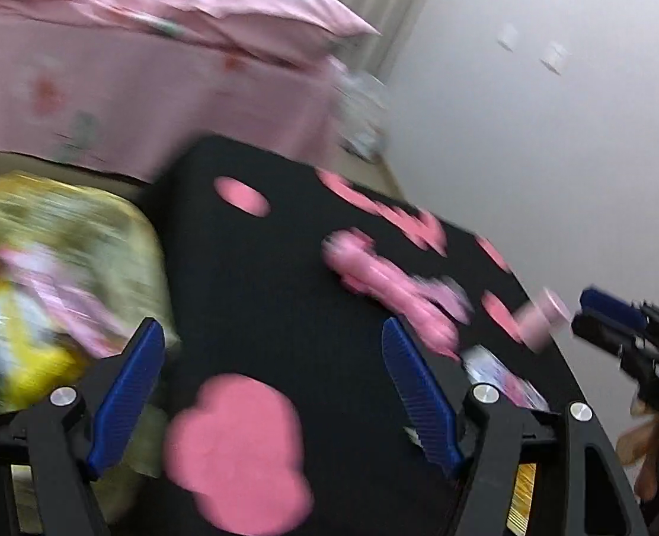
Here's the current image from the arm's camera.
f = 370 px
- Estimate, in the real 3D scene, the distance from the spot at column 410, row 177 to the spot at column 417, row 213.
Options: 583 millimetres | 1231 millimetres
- 1231 millimetres
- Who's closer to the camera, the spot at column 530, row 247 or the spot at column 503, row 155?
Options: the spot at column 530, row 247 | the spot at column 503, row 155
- the spot at column 530, row 247
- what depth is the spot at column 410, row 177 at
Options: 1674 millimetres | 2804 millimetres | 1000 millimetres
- 1674 millimetres
